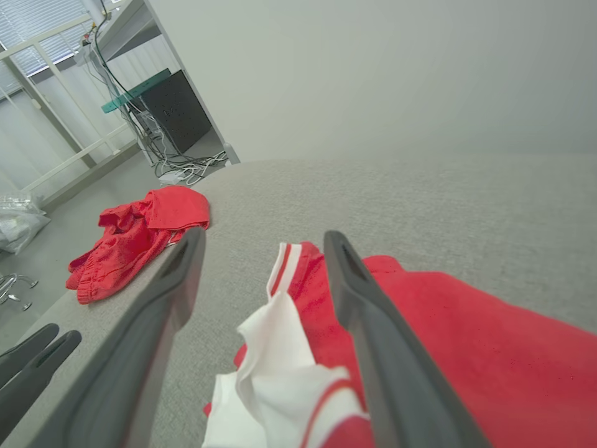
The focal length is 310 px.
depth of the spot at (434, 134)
Around 603 mm.
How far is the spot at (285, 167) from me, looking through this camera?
The camera is 459 mm from the spot at (285, 167).
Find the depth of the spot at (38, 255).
Roughly 1713 mm from the viewpoint.
